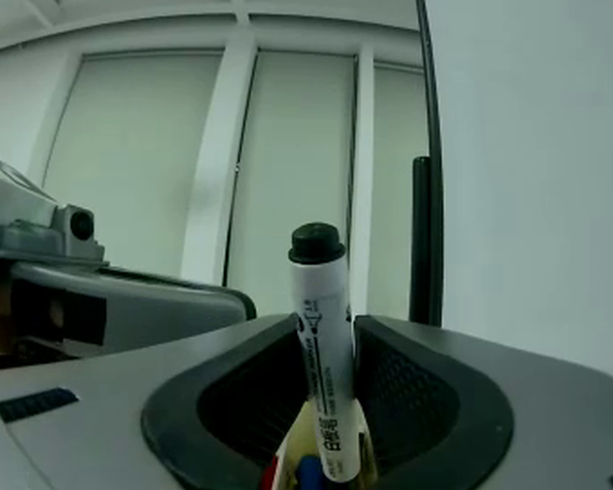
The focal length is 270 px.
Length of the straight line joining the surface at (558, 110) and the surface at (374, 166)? roughly 1.82 m
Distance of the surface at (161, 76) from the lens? roughly 1.75 m
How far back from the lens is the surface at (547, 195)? roughly 0.09 m
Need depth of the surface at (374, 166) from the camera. roughly 1.79 m
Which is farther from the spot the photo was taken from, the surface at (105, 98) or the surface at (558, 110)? the surface at (105, 98)
